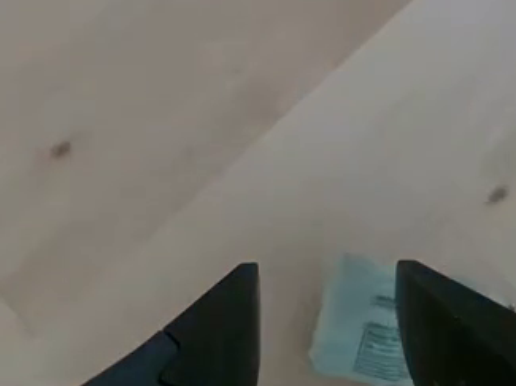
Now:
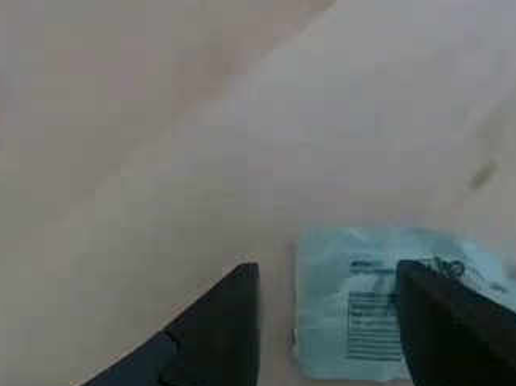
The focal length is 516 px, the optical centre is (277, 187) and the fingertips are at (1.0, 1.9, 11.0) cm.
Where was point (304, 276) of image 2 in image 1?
[330, 298]
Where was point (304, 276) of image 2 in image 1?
[330, 298]
